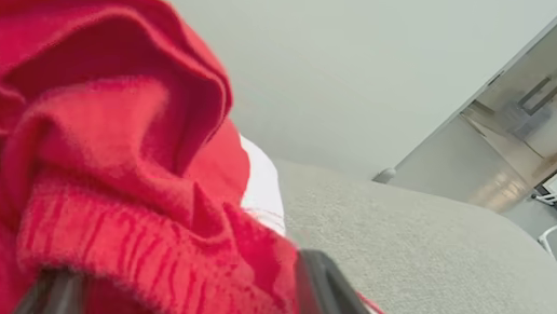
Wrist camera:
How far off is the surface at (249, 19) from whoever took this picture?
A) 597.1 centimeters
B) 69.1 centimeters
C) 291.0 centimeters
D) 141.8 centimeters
B)
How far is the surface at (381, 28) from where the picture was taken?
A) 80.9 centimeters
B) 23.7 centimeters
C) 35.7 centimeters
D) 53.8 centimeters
A)
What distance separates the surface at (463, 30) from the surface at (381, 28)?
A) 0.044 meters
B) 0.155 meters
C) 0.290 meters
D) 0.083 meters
B)
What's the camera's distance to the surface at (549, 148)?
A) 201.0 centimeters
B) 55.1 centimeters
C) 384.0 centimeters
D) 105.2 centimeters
C)
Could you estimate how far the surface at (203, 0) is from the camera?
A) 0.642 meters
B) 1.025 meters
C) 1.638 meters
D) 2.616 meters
A)
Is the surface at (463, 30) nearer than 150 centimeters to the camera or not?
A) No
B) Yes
B)
